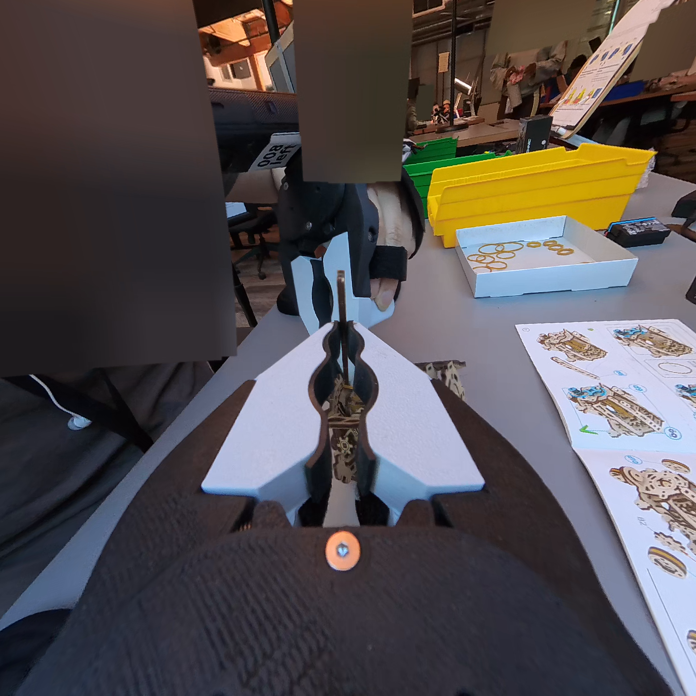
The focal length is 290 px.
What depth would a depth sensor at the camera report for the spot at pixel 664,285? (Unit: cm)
33.1
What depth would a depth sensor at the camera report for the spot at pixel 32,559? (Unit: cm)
23.7
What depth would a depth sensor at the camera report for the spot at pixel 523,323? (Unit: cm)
32.0
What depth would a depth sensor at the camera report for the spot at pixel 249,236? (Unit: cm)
274.0
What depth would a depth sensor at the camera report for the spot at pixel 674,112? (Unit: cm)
288.9
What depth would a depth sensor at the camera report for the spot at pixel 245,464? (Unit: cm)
6.9
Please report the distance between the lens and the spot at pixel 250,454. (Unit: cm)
7.1
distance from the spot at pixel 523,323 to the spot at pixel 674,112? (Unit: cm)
460.1
